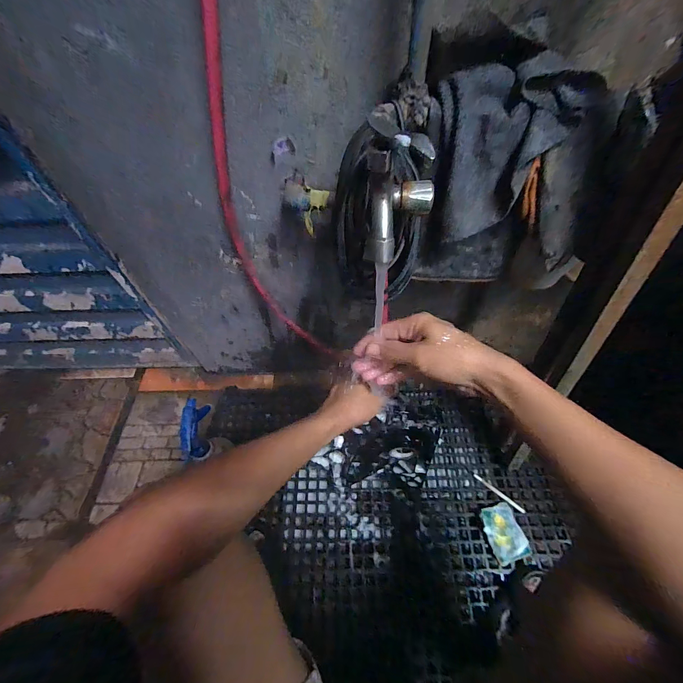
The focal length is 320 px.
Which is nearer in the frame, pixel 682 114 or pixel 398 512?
pixel 682 114

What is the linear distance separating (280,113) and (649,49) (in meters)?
0.420

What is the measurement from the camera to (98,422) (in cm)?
89.7

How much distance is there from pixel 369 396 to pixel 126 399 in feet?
2.734

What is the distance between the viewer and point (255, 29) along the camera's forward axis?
346 mm

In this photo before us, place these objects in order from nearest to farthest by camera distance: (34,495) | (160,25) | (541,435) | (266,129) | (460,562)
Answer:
(541,435), (160,25), (266,129), (460,562), (34,495)

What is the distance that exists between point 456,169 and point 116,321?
835 millimetres

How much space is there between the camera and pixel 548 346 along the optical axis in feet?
1.658

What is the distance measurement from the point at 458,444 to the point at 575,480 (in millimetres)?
567

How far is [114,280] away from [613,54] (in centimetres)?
86.4

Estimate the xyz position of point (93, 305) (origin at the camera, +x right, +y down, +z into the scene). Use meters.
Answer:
(-0.565, -0.082, 0.740)

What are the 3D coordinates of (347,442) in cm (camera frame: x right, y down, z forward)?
(1.0, 17.5, 56.1)

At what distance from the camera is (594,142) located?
0.345 metres

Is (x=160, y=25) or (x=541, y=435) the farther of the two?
(x=160, y=25)

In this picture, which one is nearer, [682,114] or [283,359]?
[682,114]

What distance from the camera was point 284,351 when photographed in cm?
91.9

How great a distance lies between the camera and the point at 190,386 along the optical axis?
0.941 meters

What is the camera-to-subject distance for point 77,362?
957mm

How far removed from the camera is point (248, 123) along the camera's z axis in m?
0.418

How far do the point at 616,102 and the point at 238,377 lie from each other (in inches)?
36.13

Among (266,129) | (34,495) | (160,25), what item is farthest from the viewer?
(34,495)

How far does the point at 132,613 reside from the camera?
0.670 feet

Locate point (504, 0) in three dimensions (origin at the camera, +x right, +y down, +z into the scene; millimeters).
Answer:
(164, -344, 327)
